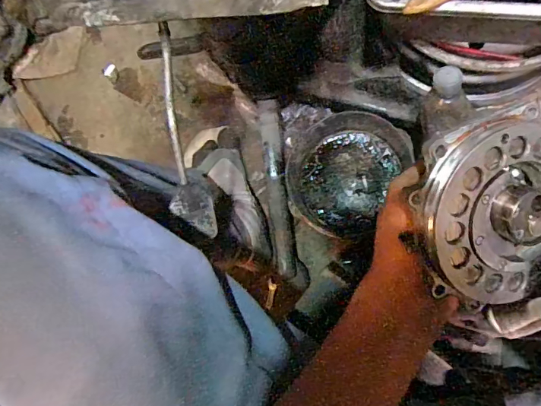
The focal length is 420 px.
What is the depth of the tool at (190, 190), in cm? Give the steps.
Edge pixels: (167, 22), (180, 217)
True size parallel to the image plane: about 19.0 cm
Apparent size = sqrt((180 - 167)^2 + (217 - 22)^2) = 195 px
Distance from the camera = focal length * true size / apparent size = 420 * 19.0 / 195 = 40.9 cm
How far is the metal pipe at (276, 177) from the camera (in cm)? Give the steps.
Edge pixels: (266, 99), (286, 277)
True size parallel to the image plane: about 28.2 cm
Apparent size = sqrt((286 - 266)^2 + (277 - 99)^2) = 179 px
Distance from the camera = focal length * true size / apparent size = 420 * 28.2 / 179 = 66.2 cm
